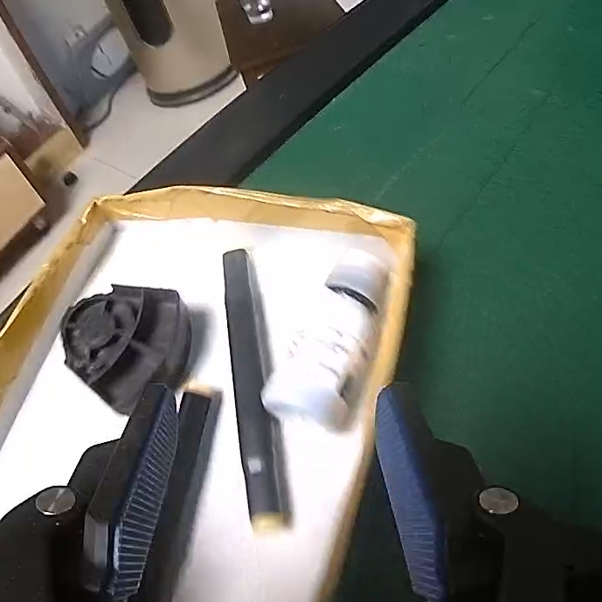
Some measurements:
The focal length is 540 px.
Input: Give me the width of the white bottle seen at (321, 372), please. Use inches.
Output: About 1.2 inches across.
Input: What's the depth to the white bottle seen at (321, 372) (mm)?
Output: About 204 millimetres.
